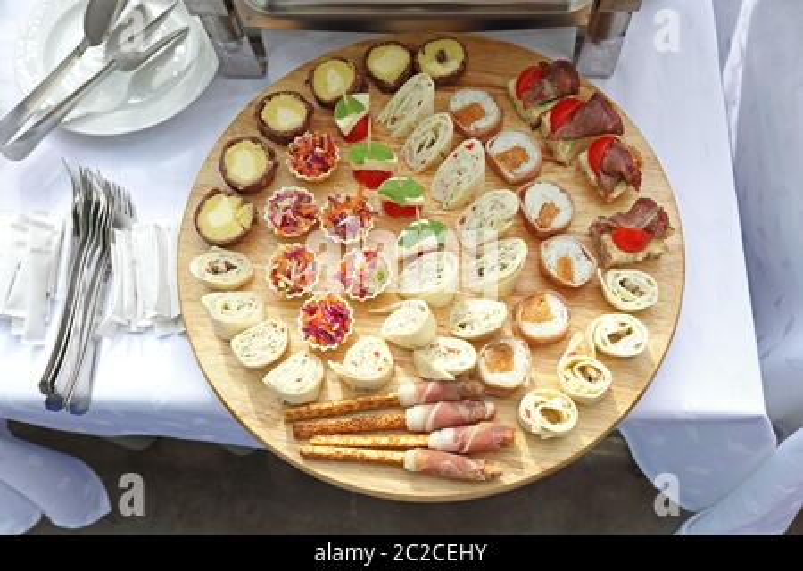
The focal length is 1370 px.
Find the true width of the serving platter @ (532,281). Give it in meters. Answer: 0.429 m
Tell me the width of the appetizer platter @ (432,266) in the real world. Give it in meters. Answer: 0.440 m
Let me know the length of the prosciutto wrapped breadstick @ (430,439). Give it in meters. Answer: 0.166 m
